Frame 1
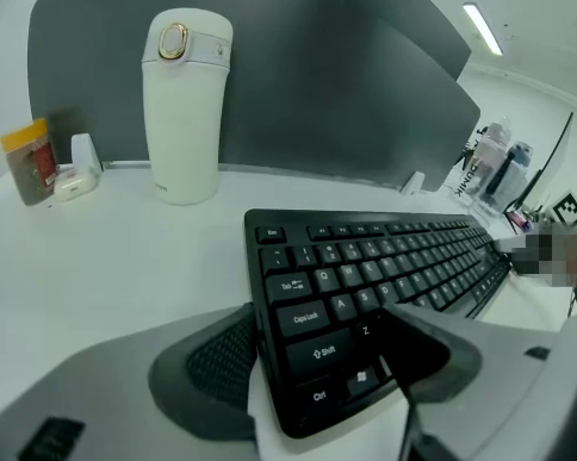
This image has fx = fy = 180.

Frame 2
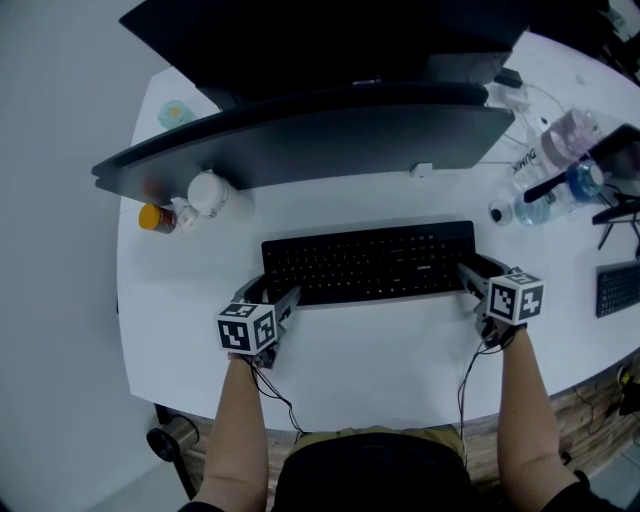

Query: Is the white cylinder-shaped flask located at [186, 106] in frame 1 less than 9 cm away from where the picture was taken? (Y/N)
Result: N
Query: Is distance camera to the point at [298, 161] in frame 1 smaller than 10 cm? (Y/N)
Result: N
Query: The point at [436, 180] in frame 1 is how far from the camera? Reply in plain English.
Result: 36.2 cm from the camera.
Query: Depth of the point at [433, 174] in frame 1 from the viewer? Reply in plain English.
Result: Around 34.2 cm.
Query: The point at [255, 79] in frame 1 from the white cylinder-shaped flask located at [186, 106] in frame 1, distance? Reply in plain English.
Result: It's about 9.3 cm.
